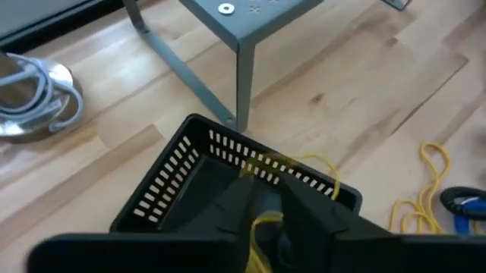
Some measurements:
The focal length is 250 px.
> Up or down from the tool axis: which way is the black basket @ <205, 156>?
down
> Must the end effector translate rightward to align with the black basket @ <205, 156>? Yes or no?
no
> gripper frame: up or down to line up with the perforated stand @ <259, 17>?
up
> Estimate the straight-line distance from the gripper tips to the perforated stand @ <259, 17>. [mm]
97 mm
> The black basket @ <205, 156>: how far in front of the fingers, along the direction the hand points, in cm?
12.8 cm
